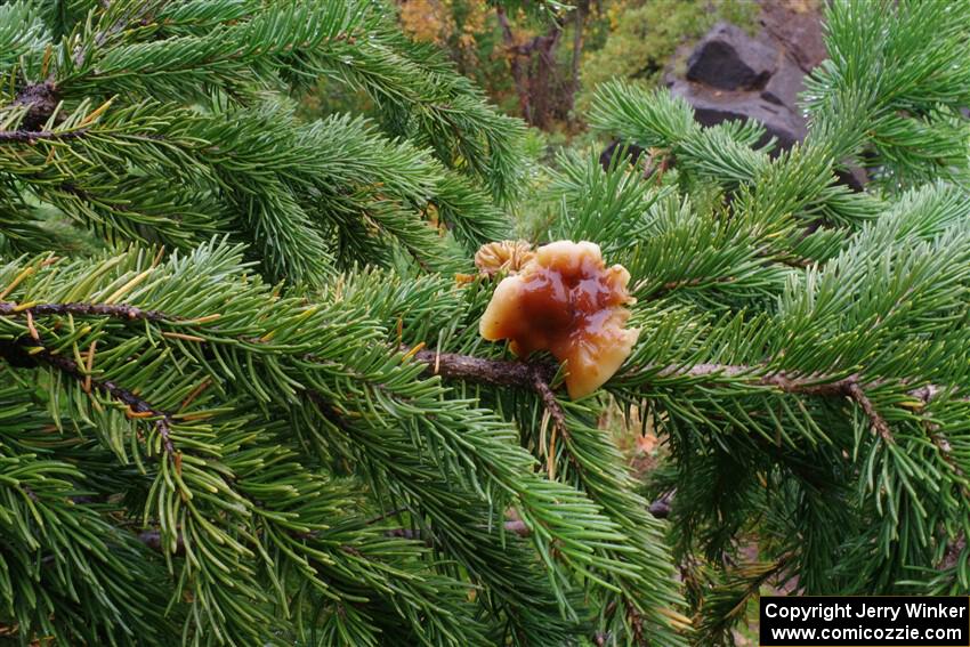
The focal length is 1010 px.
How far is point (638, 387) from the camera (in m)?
0.425
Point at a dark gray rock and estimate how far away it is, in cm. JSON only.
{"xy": [742, 111], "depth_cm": 314.5}
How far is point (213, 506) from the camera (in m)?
0.349
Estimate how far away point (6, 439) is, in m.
0.355
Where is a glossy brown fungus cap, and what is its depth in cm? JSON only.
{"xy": [566, 313], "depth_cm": 41.2}
